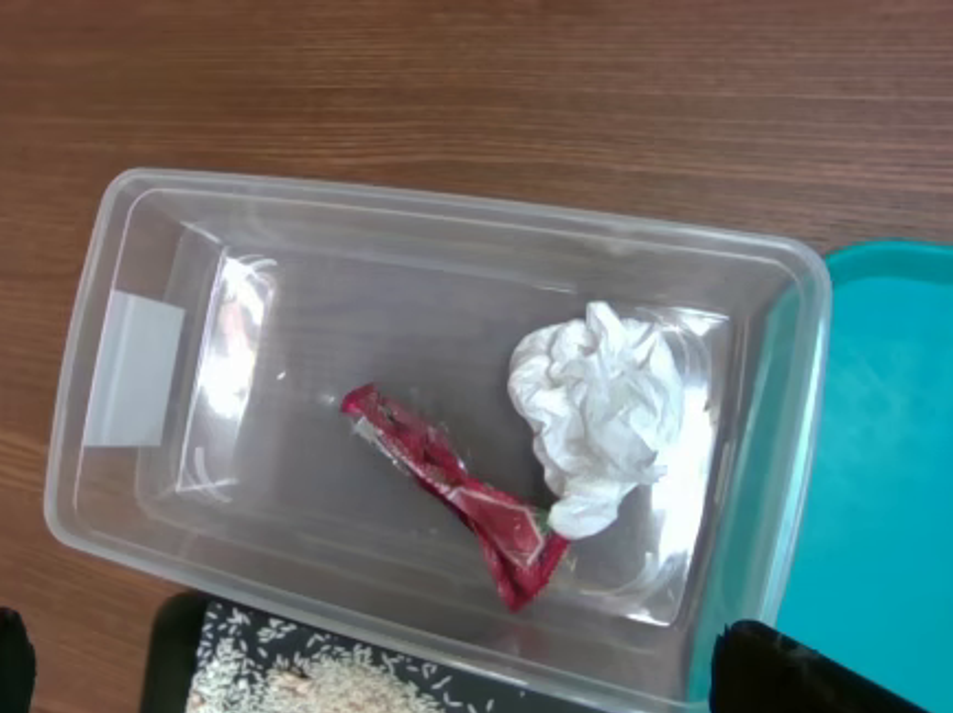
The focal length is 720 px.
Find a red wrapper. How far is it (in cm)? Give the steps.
Pixel: (521, 549)
Edge pixels: (386, 397), (546, 583)
Apparent size = sqrt((546 - 386)^2 + (583 - 397)^2) = 245 px
Actual size ≈ 12.3 cm
Distance from the camera = focal length * actual size / apparent size = 720 * 12.3 / 245 = 36.1 cm
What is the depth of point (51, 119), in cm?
49.5
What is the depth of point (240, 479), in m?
0.428
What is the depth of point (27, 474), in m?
0.483
